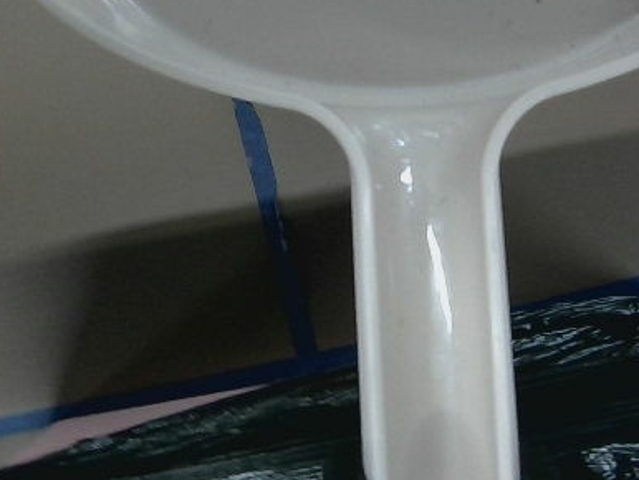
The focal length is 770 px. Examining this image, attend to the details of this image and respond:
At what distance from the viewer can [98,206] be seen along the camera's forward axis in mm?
343

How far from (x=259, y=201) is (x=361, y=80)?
127 mm

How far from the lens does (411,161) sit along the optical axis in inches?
6.27

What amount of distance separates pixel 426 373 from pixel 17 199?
250 mm

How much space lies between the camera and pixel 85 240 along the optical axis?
0.347 m

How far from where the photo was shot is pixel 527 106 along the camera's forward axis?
0.509ft

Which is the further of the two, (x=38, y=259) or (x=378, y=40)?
(x=38, y=259)

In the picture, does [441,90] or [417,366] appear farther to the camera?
[441,90]

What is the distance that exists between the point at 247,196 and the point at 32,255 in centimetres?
9.9

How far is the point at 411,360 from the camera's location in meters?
0.151

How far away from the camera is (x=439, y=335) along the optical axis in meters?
0.152

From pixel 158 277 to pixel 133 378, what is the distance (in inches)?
1.96

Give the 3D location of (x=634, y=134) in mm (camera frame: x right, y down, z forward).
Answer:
(135, -45, 319)

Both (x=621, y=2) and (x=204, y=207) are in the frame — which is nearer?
(x=621, y=2)

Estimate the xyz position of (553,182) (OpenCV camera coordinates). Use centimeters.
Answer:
(10.1, -2.5, 32.6)

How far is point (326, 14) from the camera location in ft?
0.731

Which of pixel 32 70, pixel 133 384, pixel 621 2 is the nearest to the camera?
pixel 621 2

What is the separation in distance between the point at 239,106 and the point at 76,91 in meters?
0.068

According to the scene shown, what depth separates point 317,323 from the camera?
13.72 inches

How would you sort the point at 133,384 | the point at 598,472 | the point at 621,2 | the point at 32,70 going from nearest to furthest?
the point at 621,2
the point at 598,472
the point at 32,70
the point at 133,384

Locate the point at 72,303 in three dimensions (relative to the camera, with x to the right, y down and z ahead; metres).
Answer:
(-0.110, 0.028, 0.354)

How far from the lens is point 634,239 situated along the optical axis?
12.98 inches
